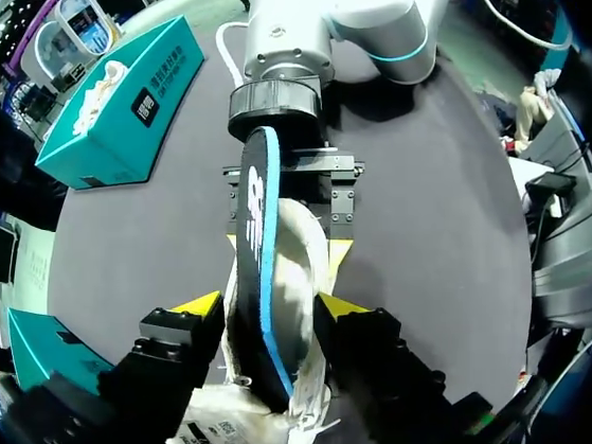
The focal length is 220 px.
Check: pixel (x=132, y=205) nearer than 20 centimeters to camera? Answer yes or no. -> no
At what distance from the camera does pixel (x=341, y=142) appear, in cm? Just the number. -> 28.8
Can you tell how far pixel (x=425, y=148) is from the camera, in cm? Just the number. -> 27.2
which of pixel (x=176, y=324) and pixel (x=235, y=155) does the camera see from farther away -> pixel (x=235, y=155)
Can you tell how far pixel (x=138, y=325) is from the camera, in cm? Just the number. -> 23.7
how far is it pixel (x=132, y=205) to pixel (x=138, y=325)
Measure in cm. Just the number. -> 19.5
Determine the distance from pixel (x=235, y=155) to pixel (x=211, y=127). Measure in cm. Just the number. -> 8.3
